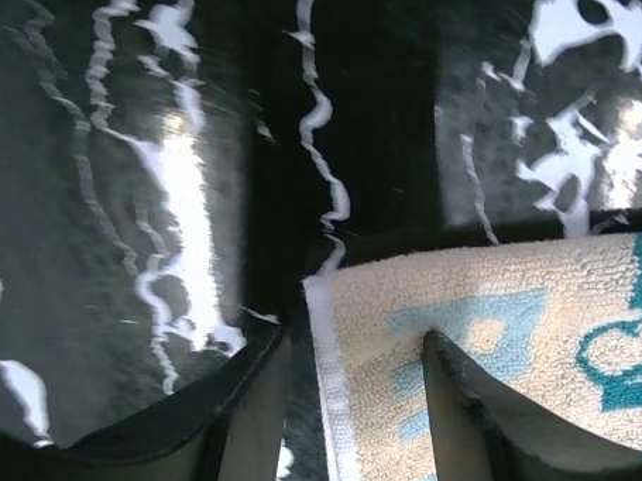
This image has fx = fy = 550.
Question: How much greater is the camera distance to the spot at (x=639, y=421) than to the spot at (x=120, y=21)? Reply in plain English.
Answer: The depth of the spot at (x=639, y=421) exceeds that of the spot at (x=120, y=21) by 3.1 cm.

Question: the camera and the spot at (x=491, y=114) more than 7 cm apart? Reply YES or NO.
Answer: YES

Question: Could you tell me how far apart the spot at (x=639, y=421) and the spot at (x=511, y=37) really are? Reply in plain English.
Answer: Measured point to point, the spot at (x=639, y=421) and the spot at (x=511, y=37) are 11.8 cm apart.

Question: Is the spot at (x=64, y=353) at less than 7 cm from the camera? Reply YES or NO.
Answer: NO

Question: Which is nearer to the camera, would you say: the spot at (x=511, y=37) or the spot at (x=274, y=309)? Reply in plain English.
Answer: The nearer to the camera, of the spot at (x=511, y=37) and the spot at (x=274, y=309), is the spot at (x=511, y=37).

